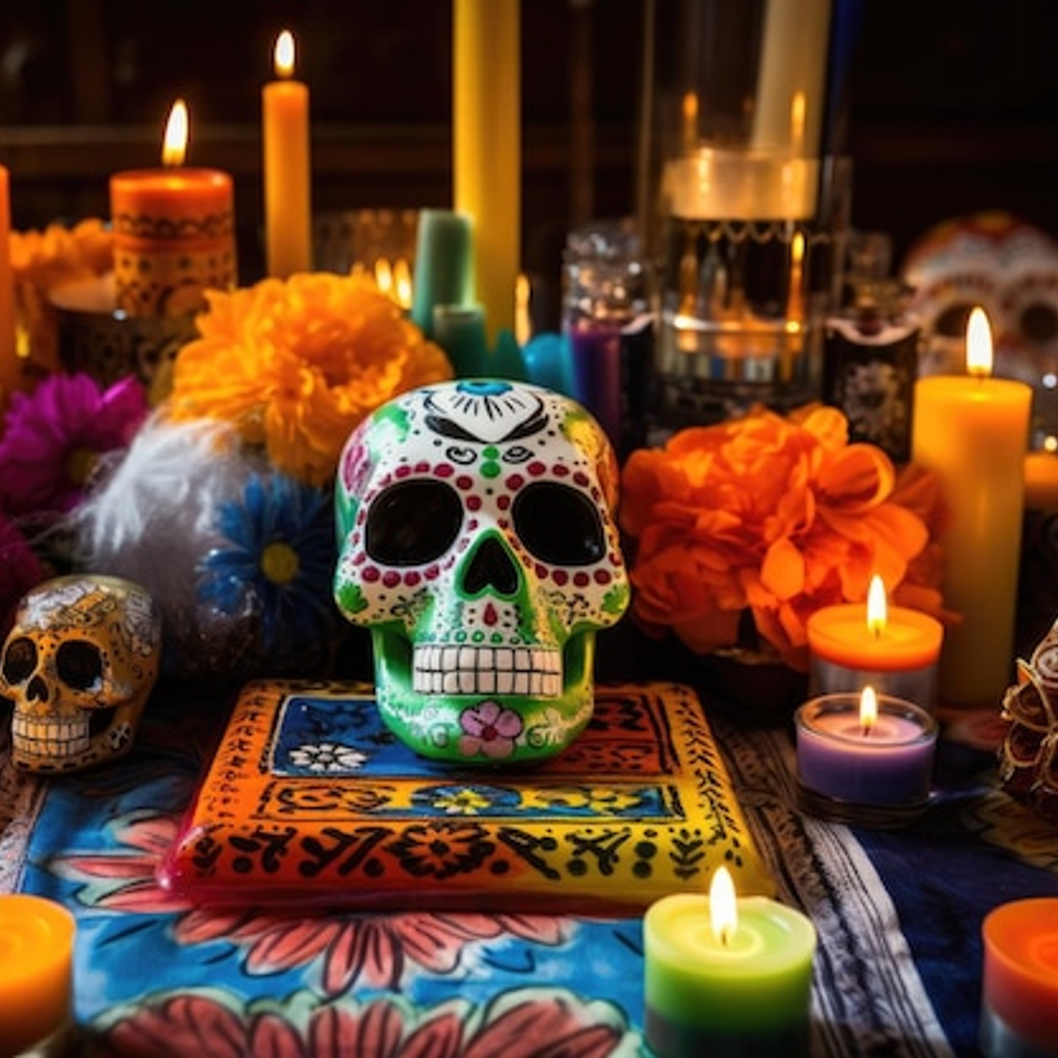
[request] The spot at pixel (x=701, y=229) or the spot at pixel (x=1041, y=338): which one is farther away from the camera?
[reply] The spot at pixel (x=1041, y=338)
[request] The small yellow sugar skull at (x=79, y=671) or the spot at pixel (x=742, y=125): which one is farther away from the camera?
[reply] The spot at pixel (x=742, y=125)
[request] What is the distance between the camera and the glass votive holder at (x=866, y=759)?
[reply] 100.5 cm
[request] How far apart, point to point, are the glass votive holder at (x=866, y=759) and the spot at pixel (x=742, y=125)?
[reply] 32.5 cm
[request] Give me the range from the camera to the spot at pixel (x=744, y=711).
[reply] 111.0 cm
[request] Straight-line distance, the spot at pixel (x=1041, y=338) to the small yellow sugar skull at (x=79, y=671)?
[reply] 58.4 cm
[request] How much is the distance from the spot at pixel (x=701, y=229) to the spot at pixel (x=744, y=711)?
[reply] 20.1 cm
